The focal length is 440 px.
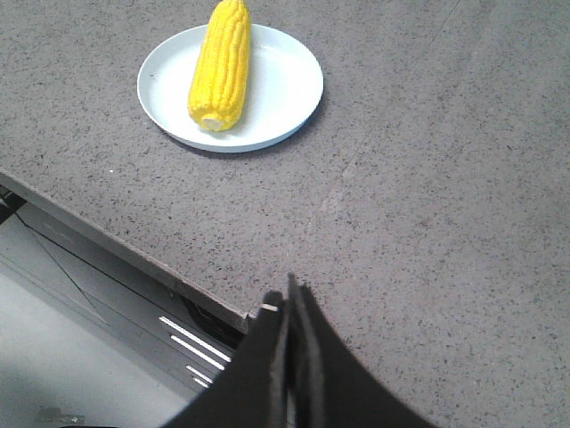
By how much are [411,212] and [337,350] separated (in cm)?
31.4

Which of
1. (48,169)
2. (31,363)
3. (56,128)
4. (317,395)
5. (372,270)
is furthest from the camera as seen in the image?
(31,363)

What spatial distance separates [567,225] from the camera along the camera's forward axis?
378mm

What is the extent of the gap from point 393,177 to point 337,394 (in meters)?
0.349

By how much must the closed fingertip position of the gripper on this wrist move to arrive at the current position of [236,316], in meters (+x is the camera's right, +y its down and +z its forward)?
(-0.037, 0.052, 0.212)

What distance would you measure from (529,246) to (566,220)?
4.9 centimetres

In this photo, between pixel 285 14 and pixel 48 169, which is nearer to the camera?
pixel 48 169

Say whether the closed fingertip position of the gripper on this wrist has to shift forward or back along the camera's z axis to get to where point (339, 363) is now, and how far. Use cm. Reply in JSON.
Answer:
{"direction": "back", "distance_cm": 3.8}

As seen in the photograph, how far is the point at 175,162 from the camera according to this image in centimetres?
40.1

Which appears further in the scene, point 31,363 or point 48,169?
point 31,363

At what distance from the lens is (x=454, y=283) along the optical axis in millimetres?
343

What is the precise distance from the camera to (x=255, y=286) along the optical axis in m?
0.335

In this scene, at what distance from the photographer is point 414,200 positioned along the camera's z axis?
387 millimetres

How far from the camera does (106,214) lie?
1.202 feet

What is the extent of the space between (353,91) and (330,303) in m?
0.240

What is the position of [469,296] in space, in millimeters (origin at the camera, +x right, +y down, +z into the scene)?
(143, 71, 338)

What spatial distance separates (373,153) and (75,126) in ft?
0.935

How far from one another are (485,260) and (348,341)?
134mm

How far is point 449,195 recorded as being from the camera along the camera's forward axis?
39.1 cm

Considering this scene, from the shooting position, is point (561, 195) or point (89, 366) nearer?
point (561, 195)

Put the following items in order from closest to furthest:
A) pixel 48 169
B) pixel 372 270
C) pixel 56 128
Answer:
pixel 372 270
pixel 48 169
pixel 56 128

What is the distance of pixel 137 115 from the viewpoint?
17.06 inches

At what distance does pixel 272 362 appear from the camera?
79 mm

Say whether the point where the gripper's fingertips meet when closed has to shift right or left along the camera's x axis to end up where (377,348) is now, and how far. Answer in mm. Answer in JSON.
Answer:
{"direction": "right", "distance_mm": 64}

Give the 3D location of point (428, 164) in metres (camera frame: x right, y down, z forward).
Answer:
(0.137, -0.037, 0.411)

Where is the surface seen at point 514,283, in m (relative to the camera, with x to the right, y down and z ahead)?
(0.181, 0.062, 0.345)

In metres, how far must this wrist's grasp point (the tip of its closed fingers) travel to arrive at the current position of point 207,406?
0.052
